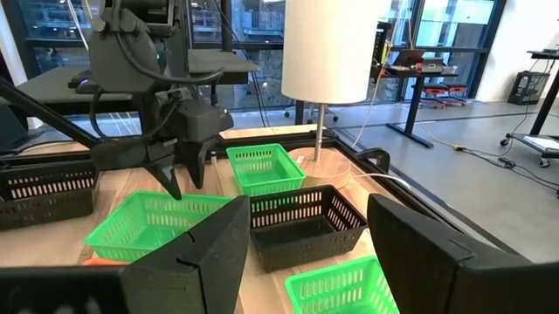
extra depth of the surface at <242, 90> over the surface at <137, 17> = 316 centimetres.
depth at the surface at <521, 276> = 5 centimetres.
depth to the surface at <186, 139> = 33 centimetres.
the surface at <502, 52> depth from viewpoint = 423 centimetres.
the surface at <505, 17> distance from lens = 404 centimetres.
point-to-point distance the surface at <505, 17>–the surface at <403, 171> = 344 centimetres.
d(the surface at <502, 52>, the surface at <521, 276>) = 552 centimetres.
